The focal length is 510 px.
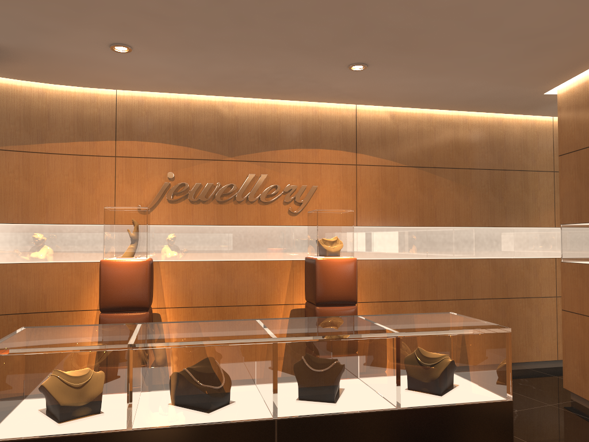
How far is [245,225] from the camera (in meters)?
5.88

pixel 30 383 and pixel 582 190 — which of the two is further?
pixel 582 190

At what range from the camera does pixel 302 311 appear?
5988 mm

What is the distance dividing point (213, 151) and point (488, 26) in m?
3.16

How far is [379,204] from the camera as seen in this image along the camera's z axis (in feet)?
20.5

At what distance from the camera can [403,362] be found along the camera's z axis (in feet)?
8.29

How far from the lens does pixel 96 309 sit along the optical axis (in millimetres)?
5488

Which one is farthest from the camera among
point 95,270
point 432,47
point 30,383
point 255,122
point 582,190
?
point 255,122

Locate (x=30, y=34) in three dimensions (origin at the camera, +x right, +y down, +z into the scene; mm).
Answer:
(-2098, -1477, 4049)

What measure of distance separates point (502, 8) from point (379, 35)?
0.92 meters

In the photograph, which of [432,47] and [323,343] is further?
[432,47]

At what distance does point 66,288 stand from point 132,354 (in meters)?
3.59

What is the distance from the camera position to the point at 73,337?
2399 millimetres

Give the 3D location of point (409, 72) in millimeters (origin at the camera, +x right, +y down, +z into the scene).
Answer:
(1118, -1442, 4947)

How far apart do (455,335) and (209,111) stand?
4.14 meters

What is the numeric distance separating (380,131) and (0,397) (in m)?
5.09

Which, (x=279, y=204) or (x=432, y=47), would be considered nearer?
(x=432, y=47)

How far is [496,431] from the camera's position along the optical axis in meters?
2.62

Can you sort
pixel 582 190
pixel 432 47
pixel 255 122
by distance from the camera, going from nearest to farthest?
pixel 432 47, pixel 582 190, pixel 255 122

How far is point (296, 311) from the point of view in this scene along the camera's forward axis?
5972mm

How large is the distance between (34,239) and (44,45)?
2.05 m

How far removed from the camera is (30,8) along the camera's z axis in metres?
3.60

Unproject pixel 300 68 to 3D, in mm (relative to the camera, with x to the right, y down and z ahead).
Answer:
(57, -1446, 4831)
